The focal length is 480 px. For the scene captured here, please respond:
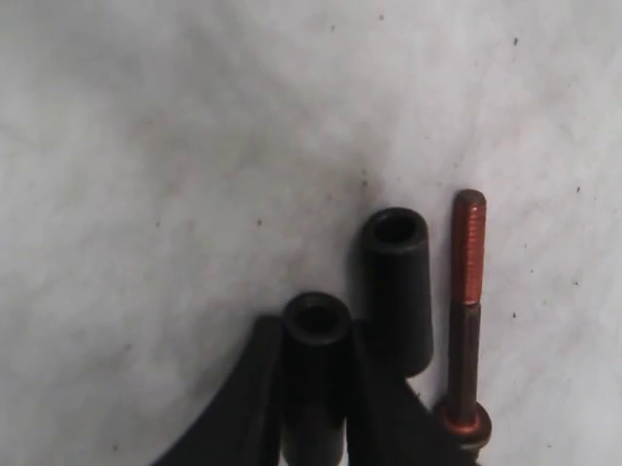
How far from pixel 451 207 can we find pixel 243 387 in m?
0.075

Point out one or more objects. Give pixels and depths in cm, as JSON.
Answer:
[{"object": "loose bolt", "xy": [467, 311], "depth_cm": 13.8}, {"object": "black sleeve", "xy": [315, 387], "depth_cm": 10.5}]

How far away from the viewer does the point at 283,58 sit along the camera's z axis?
0.098 meters

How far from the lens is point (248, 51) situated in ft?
0.309

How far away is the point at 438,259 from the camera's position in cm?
13.5

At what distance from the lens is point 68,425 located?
4.03 inches

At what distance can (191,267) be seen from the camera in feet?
0.339

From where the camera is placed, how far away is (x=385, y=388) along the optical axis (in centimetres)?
8.9

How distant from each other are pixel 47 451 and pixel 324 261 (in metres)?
0.072

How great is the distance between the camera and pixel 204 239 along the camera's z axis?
0.102m

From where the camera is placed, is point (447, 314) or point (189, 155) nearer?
point (189, 155)

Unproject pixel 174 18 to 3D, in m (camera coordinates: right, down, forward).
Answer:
(-0.025, -0.035, 0.087)

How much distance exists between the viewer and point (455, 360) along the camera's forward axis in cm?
14.5

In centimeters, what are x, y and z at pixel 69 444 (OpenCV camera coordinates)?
(-5.2, 5.0, 10.4)

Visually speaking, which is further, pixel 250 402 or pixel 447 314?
pixel 447 314

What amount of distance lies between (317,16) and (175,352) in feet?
0.258

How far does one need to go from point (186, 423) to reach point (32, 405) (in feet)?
0.111
